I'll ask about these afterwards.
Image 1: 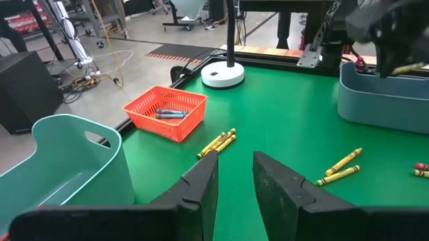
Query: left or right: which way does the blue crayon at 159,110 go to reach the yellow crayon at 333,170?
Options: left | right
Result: right
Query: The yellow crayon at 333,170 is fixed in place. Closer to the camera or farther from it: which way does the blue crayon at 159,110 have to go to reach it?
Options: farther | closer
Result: closer
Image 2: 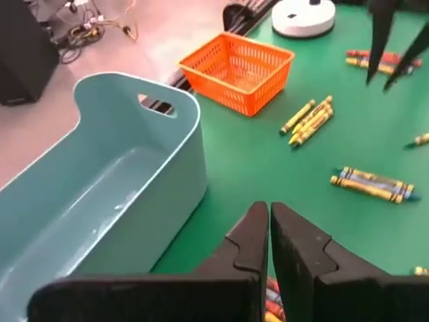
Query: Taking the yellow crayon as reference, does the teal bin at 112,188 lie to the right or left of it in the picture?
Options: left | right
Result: left
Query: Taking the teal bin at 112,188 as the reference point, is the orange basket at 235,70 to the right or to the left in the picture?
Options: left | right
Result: right
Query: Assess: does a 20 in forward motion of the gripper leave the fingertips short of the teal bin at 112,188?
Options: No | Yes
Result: No
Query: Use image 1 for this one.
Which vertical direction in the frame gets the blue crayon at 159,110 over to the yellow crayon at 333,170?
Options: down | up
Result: down
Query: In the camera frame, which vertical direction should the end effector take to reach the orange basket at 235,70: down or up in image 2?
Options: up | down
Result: up
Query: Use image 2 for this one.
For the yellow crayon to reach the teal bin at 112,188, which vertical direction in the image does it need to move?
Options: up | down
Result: down
